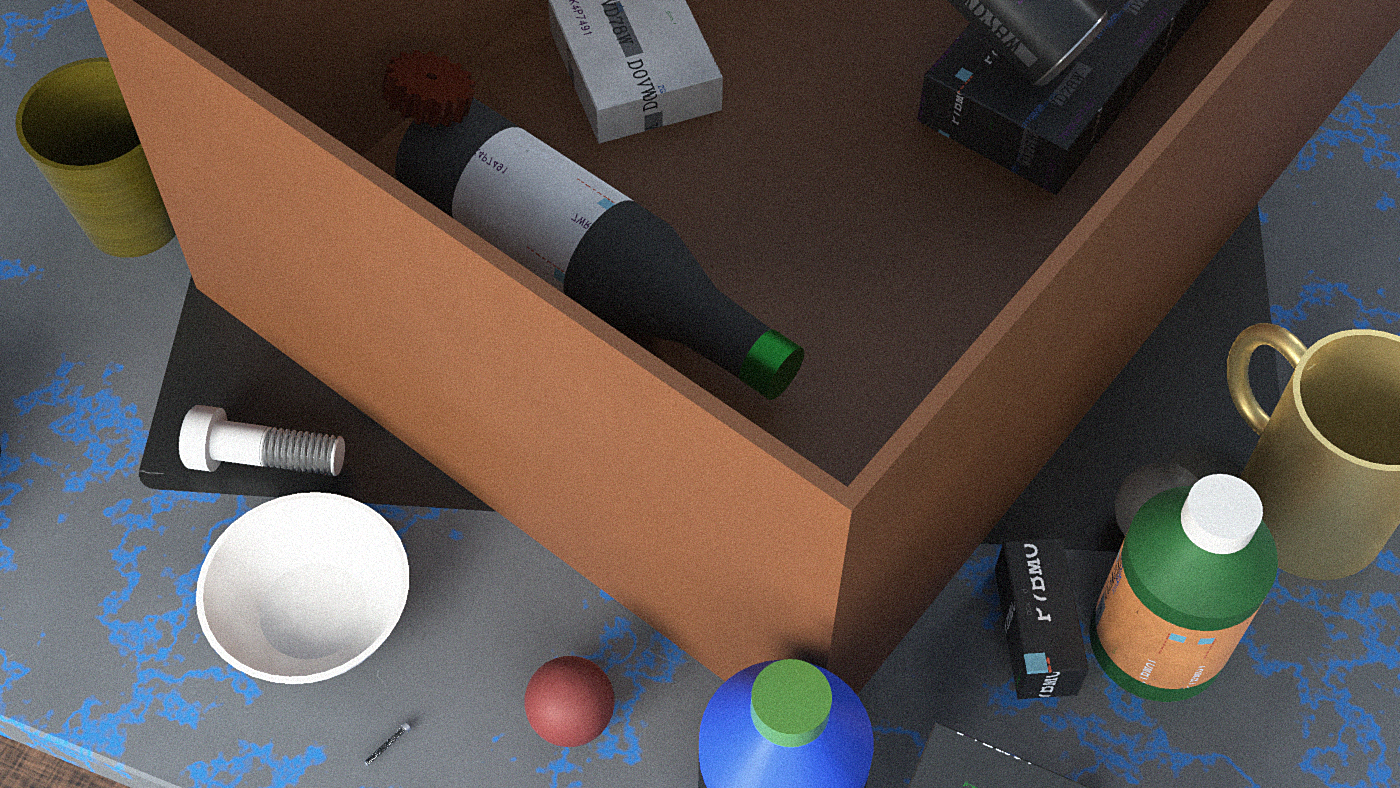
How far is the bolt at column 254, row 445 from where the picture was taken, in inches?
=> 34.6 in.
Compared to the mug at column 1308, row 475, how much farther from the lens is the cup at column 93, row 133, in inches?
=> 5.8 in.
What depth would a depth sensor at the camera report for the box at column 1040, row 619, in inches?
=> 32.6 in.
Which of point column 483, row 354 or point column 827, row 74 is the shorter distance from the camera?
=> Point column 483, row 354.
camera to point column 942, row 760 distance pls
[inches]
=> 25.6 in.
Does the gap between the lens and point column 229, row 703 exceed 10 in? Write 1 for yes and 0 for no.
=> 1
